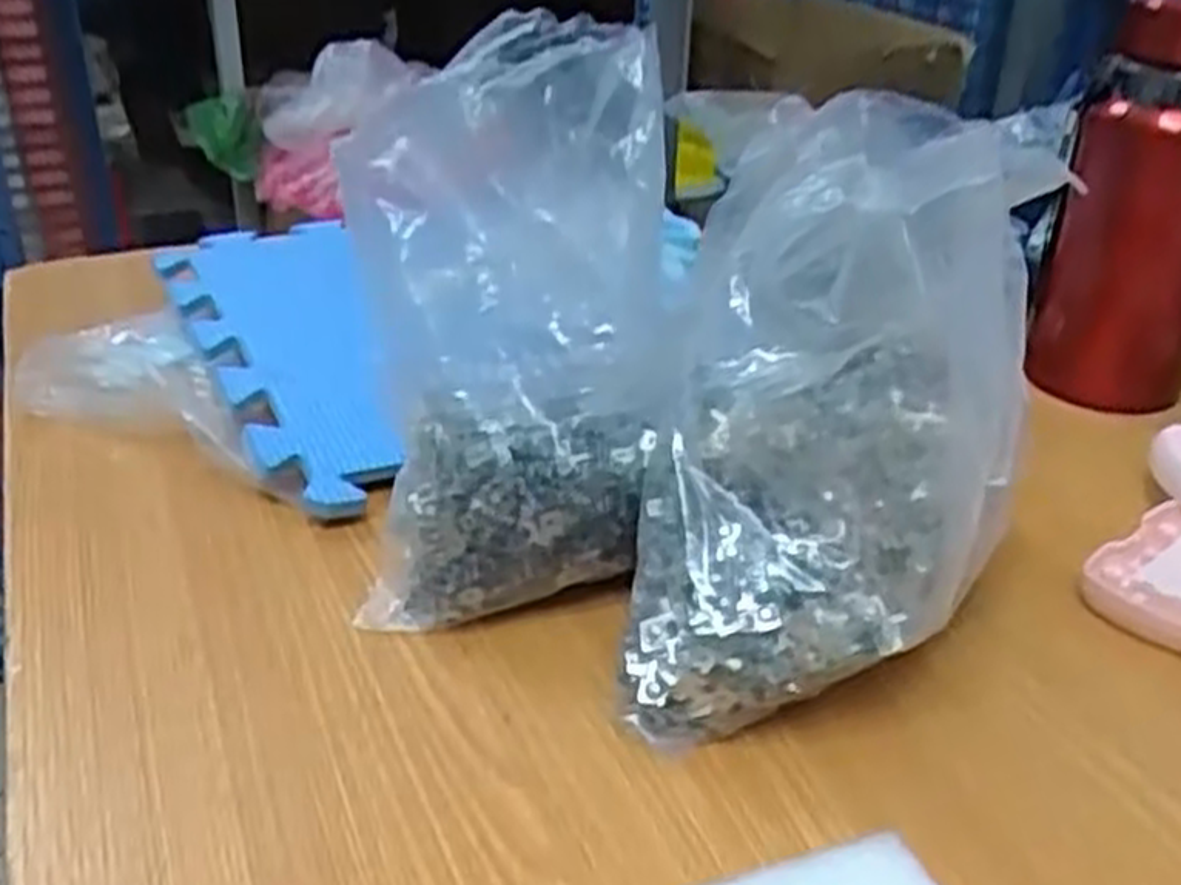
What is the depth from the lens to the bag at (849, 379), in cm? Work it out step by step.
Edge pixels: (870, 92), (728, 735)
True size across the view ≈ 22.5 cm
Size in pixels = √((870 − 728)² + (735 − 92)²) = 658 px
Focal length ≈ 1180 px
Depth = focal length × true size / size in pixels = 1180 × 22.5 / 658 = 40.3 cm
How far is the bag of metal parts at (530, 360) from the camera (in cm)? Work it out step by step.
Edge pixels: (503, 15), (530, 603)
True size across the view ≈ 22.0 cm
Size in pixels = √((530 − 503)² + (603 − 15)²) = 589 px
Depth = focal length × true size / size in pixels = 1180 × 22.0 / 589 = 44.1 cm
